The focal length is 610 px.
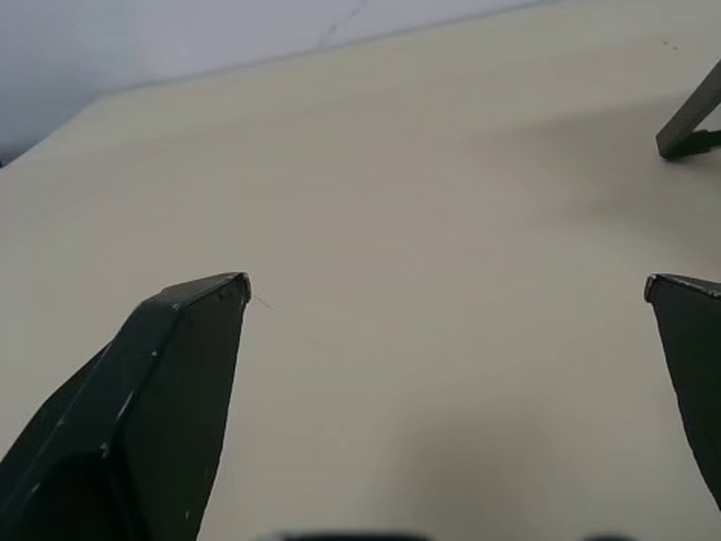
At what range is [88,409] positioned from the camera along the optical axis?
0.064 metres

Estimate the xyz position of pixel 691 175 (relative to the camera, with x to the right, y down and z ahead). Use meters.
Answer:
(0.147, -0.042, 0.257)

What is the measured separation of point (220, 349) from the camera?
3.54 inches

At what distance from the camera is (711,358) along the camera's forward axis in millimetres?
81

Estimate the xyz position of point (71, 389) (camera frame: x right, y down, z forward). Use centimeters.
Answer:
(-3.1, 1.3, 6.7)

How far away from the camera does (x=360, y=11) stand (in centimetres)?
61.0

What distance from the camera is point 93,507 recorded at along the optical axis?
0.206 ft

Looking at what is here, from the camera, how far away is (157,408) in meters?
0.068

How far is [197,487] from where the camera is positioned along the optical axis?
79 millimetres

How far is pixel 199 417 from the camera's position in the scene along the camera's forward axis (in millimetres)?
80

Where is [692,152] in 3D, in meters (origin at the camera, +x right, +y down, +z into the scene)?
(0.153, -0.054, 0.265)

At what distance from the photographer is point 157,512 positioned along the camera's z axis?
0.068 metres
